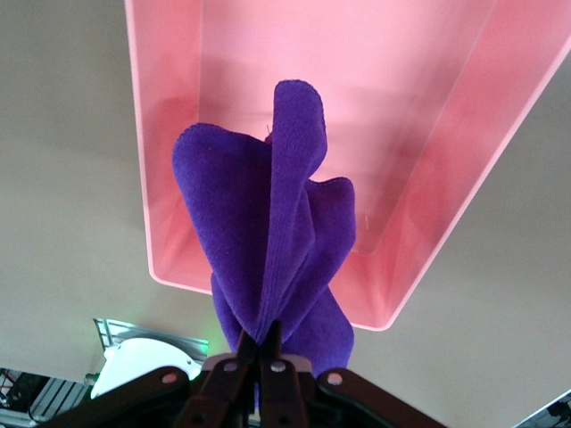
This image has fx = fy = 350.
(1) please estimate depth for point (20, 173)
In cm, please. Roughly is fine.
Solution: 40 centimeters
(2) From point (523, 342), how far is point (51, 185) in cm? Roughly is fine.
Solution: 65 centimeters
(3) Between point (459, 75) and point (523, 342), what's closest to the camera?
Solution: point (459, 75)
